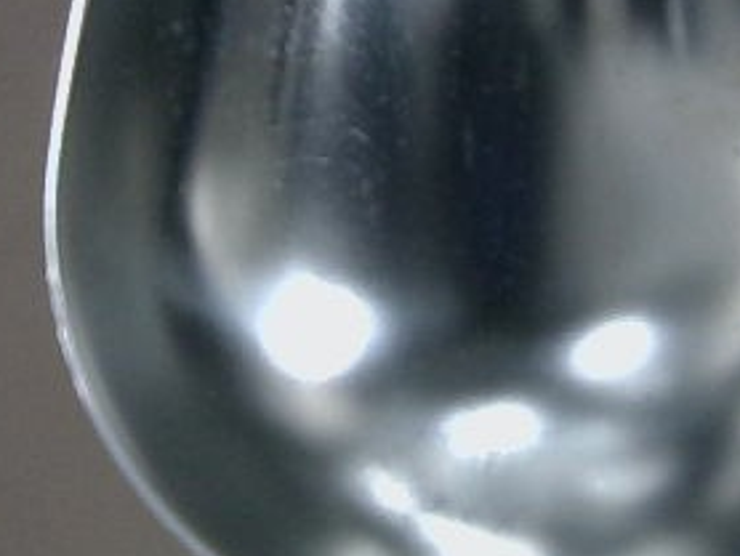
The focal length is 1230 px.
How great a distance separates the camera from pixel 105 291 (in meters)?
0.164

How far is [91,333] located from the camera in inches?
6.39

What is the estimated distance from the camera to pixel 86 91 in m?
0.160

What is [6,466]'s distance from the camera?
0.367 m

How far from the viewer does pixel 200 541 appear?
14.8cm

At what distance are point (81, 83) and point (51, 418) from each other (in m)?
0.226

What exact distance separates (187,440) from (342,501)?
2.3cm

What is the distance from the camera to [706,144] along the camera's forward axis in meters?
0.179

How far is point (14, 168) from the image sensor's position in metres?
0.357

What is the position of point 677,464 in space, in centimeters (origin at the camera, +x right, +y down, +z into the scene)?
(4.3, 2.6, 17.5)

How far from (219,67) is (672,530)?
9.0 cm

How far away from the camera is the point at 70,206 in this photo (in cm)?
16.5

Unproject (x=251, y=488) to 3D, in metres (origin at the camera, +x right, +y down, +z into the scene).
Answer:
(-0.016, 0.028, 0.166)

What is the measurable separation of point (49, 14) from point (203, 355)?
212 millimetres

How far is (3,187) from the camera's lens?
1.170 feet

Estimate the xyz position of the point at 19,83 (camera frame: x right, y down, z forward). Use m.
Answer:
(-0.101, -0.056, 0.354)
